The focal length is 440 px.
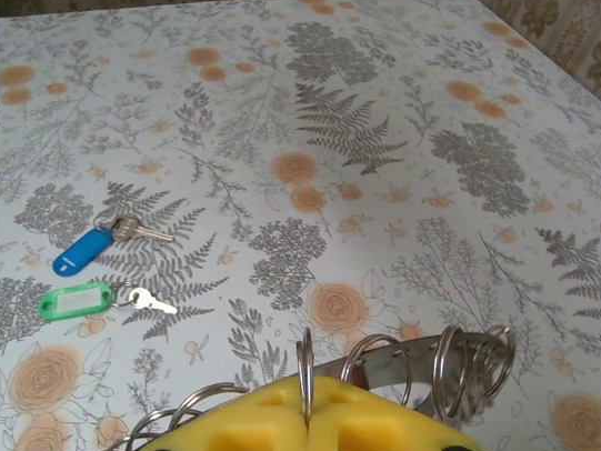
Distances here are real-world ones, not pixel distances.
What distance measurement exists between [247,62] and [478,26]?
0.338 meters

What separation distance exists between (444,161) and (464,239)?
0.315 feet

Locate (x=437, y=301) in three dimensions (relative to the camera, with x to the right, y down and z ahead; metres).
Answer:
(0.100, 0.056, 0.318)

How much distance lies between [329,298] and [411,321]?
6.0 cm

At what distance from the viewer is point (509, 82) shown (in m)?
0.518

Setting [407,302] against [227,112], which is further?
[227,112]

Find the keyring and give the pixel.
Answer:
[414, 359]

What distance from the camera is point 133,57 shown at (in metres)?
0.506

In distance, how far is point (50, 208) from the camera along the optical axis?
0.354 meters

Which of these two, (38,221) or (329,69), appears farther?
(329,69)

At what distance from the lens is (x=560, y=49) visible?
0.585m

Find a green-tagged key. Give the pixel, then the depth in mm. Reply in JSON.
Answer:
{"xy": [76, 300], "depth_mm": 300}

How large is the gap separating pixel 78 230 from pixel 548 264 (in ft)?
1.231

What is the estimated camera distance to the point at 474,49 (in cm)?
56.5

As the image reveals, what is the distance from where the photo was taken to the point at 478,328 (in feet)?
1.002

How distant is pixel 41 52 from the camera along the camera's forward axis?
50.2 cm

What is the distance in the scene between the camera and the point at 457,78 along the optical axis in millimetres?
516

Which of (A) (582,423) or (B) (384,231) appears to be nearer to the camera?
(A) (582,423)

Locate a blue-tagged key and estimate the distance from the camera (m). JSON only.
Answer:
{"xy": [81, 251], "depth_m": 0.320}

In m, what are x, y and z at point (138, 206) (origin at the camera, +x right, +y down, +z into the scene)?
(-0.135, -0.016, 0.360)
